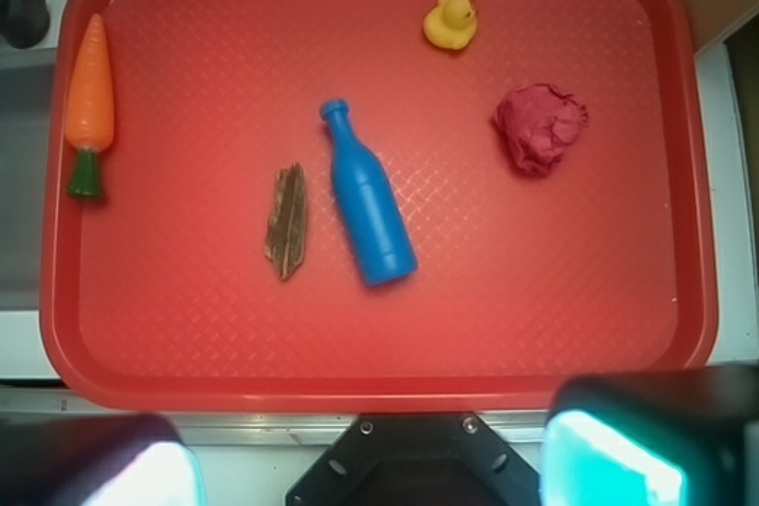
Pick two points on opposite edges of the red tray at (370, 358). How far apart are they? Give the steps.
True size ≈ 41.8 cm
Edges: (48, 173), (705, 173)
Size in pixels = 705 − 48 = 657 px
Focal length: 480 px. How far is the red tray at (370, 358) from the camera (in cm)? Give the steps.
Distance = focal length × true size ÷ size in pixels = 480 × 41.8 ÷ 657 = 30.5 cm
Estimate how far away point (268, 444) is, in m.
0.300
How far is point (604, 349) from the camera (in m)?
0.297
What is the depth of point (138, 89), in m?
0.310
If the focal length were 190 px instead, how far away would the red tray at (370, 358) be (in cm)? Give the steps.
Distance = focal length × true size ÷ size in pixels = 190 × 41.8 ÷ 657 = 12.1 cm
